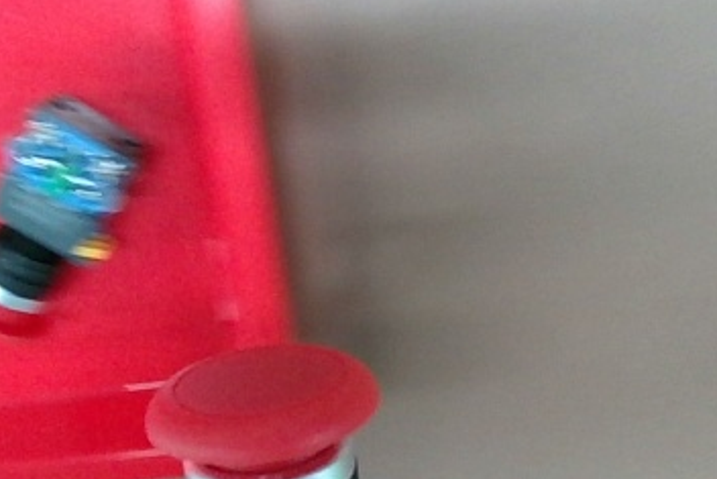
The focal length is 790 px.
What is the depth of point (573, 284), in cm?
29.8
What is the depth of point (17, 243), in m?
0.254
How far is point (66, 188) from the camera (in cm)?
24.6
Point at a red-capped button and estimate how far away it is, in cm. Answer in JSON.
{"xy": [263, 408], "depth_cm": 13.4}
